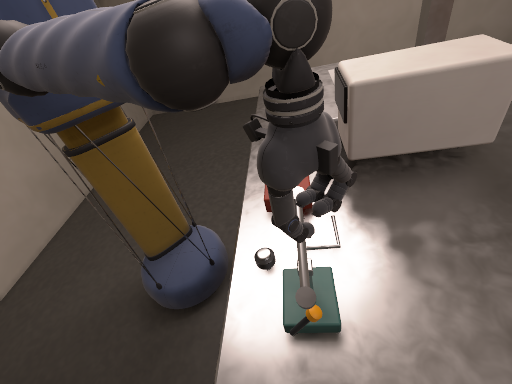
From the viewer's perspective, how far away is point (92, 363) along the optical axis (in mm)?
1471

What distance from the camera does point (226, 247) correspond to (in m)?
1.901

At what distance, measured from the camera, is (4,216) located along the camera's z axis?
6.673ft

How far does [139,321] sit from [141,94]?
1.727 m

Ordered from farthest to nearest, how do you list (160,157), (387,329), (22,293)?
(160,157), (22,293), (387,329)

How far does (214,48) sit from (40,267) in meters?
2.672

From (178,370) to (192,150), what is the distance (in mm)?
2267

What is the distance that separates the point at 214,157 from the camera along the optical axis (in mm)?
2883

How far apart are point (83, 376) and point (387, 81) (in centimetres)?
195.9

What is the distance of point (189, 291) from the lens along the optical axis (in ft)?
4.959

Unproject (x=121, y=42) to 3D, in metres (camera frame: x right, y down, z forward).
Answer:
(-0.109, -0.121, 0.215)

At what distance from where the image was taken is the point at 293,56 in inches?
8.21

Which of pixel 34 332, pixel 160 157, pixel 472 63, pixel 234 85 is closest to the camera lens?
pixel 472 63

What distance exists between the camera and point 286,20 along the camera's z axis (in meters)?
0.192

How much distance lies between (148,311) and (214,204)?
95.4cm

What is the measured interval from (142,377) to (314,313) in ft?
4.451

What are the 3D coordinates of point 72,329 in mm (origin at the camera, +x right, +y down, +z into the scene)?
(-1146, 859, 1655)

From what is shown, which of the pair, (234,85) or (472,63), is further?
(234,85)

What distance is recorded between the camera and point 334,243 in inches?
28.76

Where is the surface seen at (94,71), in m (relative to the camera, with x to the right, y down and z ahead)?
(-0.150, -0.112, 0.245)

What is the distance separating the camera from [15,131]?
2.180 meters

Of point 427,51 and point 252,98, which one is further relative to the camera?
point 252,98

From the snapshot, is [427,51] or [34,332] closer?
[427,51]
